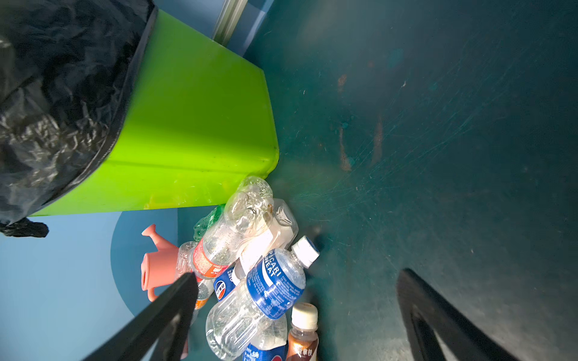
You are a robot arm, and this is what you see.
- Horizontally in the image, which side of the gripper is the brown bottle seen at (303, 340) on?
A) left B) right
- B) right
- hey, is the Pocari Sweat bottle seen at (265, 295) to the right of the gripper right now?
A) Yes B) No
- B) No
